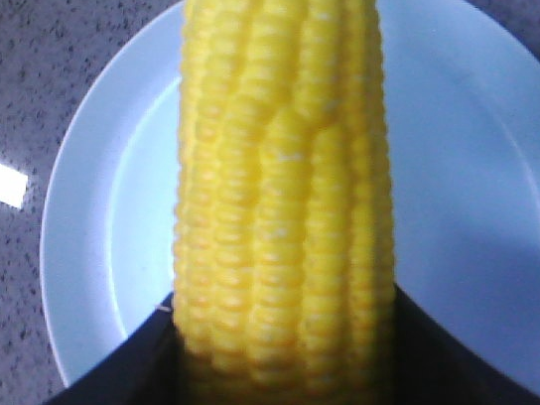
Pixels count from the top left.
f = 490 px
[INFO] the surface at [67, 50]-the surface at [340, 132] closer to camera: the surface at [340, 132]
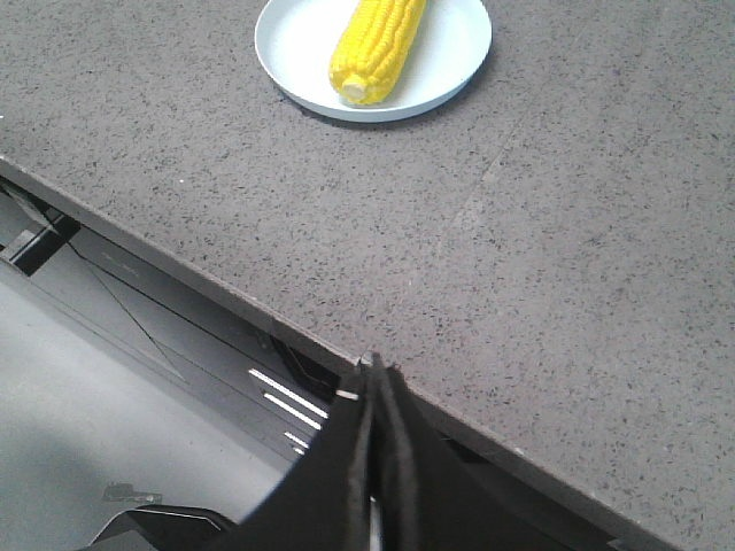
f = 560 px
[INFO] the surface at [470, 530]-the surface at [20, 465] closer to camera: the surface at [470, 530]
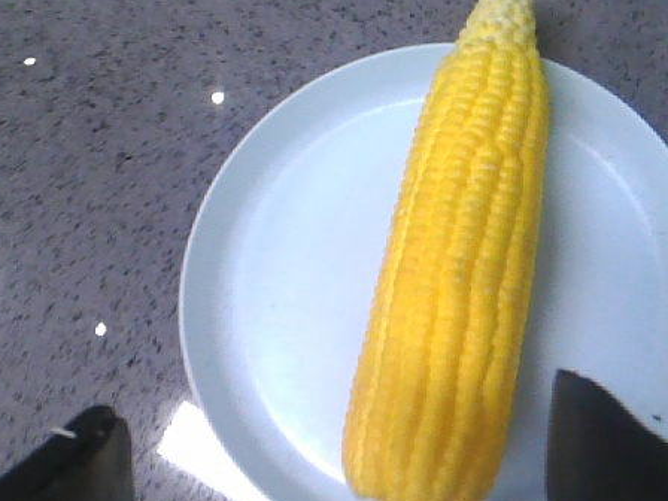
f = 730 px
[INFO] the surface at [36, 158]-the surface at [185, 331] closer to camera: the surface at [185, 331]
